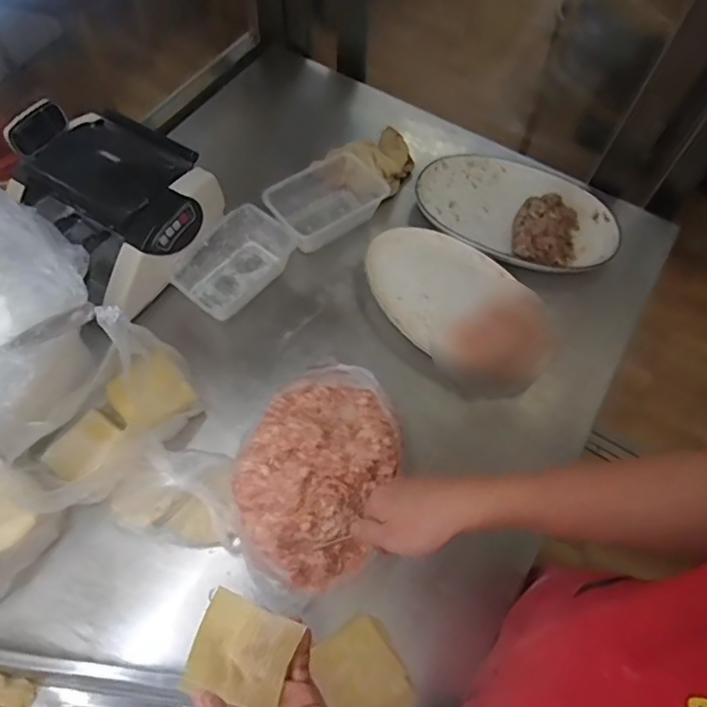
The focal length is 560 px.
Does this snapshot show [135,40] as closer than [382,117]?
No

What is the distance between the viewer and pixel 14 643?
57.7 centimetres

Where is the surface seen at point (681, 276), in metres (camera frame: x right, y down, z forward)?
(1.045, -0.246, 1.800)

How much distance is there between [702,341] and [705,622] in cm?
164.5

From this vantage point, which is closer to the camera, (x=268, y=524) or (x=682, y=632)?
(x=682, y=632)

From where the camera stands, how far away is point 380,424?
63.9 cm

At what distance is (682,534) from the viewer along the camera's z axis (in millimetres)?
382

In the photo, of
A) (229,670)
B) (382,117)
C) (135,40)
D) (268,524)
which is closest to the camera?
(229,670)

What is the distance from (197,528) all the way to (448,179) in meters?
0.64

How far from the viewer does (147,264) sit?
0.70 meters

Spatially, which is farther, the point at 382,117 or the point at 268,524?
the point at 382,117

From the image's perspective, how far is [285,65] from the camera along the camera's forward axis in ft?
3.53

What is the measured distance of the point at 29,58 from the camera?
6.180ft

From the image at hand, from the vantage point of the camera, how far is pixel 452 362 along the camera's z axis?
0.75 meters

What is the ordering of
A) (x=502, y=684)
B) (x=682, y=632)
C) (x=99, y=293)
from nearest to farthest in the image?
(x=682, y=632), (x=502, y=684), (x=99, y=293)

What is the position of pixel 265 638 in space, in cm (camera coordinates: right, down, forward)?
(-7.2, 23.3, 46.2)

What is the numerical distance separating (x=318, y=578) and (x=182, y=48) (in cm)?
226.2

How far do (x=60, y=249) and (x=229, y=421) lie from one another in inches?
10.70

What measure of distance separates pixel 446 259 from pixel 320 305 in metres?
0.20

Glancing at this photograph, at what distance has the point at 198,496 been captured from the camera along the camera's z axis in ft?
2.08

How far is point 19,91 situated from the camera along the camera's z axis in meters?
1.91

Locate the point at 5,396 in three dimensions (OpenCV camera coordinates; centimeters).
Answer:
(-32.9, 4.0, 53.4)

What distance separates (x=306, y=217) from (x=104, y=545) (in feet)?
1.67
